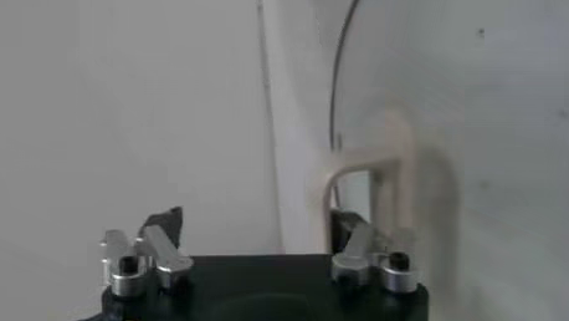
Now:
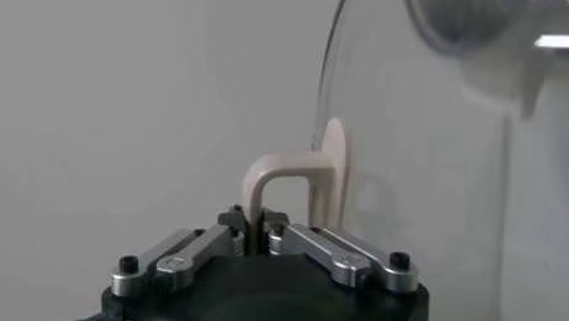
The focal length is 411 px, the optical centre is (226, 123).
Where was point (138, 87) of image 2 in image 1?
out of view
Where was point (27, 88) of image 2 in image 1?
out of view
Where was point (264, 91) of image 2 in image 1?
out of view
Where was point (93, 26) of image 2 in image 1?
out of view
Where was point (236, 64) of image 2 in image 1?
out of view
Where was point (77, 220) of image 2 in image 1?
out of view
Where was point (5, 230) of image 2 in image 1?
out of view
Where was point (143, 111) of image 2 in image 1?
out of view
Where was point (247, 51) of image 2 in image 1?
out of view
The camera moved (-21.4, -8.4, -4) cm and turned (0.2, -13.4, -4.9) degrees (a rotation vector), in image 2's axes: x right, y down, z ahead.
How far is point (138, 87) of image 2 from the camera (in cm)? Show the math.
Match in image 1: out of view, so can't triangulate
Estimated depth ~ 64.3 cm
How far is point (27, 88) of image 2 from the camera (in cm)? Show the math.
Match in image 1: out of view, so can't triangulate
Estimated depth ~ 67.0 cm
